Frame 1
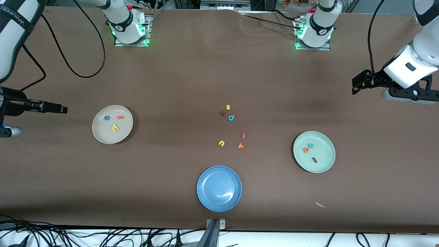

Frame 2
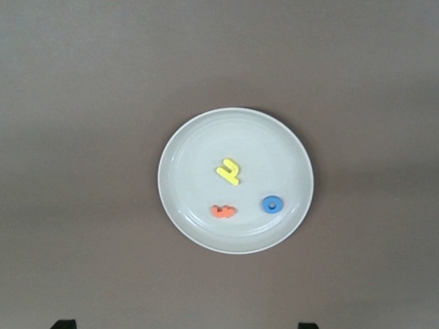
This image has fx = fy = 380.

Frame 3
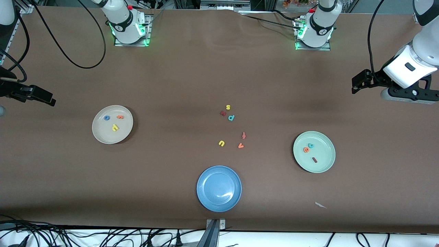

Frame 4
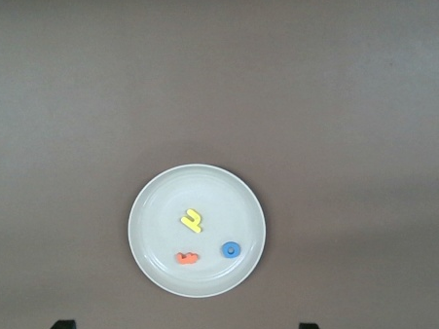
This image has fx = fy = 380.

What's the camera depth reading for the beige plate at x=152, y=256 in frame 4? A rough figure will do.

22 in

